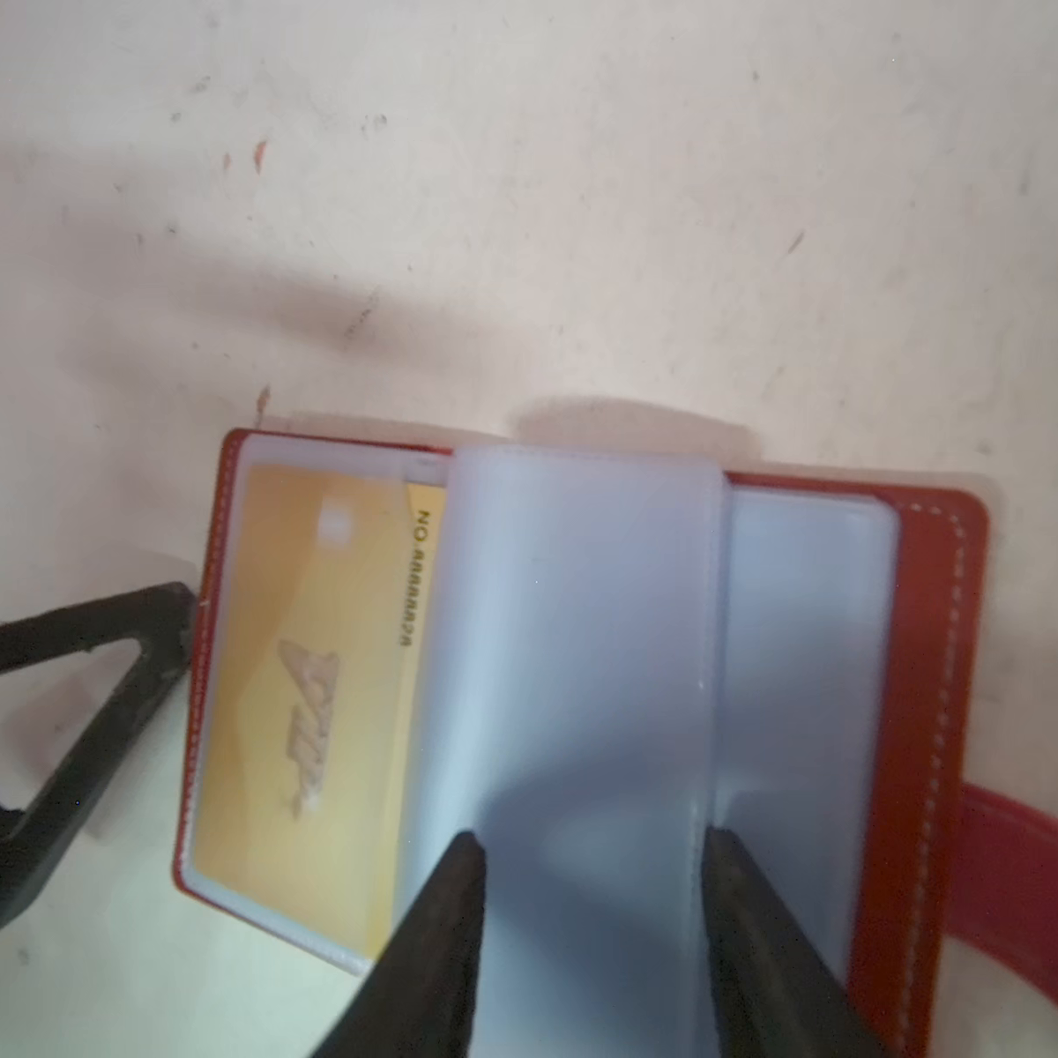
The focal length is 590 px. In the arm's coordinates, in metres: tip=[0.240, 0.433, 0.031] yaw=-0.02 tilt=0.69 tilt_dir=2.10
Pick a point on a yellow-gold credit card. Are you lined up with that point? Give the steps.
Yellow-gold credit card: pixel (303, 689)
Going straight down, the gripper lands at: (579, 865)
Offset right in the picture ≈ -0.060 m
Offset up in the picture ≈ 0.023 m
Picture right, in the arm's axes = (cos(yaw), sin(yaw)) = (cos(-0.02), sin(-0.02)) = (1.000, -0.020)
Picture up, in the arm's axes = (-sin(yaw), cos(yaw)) = (0.020, 1.000)
Move = offset right × picture right + offset up × picture up = -0.060 × (1.000, -0.020) + 0.023 × (0.020, 1.000) = (-0.060, 0.024) m
Goal = tip + move = (0.240, 0.433) + (-0.060, 0.024) = (0.180, 0.457) m
Distance to move = √((-0.060)² + 0.024²) = 0.065 m
Lined up (within 0.02 m)? 0.065 ≥ 0.02, so no
